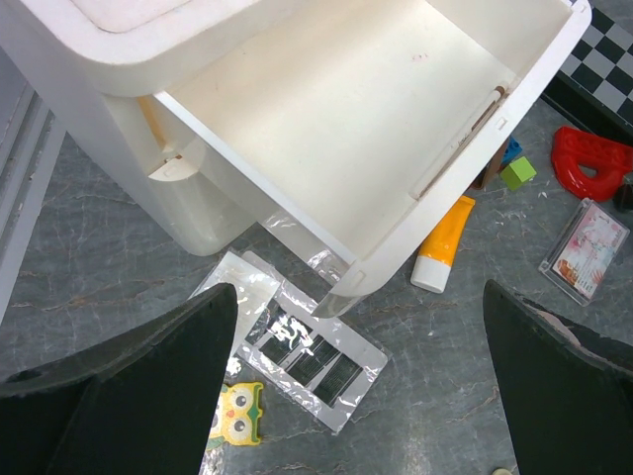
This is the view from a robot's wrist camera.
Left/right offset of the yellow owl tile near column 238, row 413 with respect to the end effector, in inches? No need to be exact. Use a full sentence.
In the left-right direction, the yellow owl tile near column 238, row 413 is displaced from the claw by 4 in left.

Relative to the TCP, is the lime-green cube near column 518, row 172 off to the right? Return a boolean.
true

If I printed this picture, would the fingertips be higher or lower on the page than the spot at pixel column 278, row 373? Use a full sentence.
In the picture, the fingertips appear higher than the spot at pixel column 278, row 373.

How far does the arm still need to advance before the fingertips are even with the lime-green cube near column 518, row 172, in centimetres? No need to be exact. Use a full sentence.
The approach depth from the fingertips to the lime-green cube near column 518, row 172 is about 27 cm.

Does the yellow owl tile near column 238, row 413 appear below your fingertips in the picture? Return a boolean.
True.

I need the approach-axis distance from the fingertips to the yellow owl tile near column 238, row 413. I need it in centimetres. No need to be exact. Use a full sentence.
Counting only the direction the gripper points, the yellow owl tile near column 238, row 413 is ahead of the jaw tips by 3 cm.

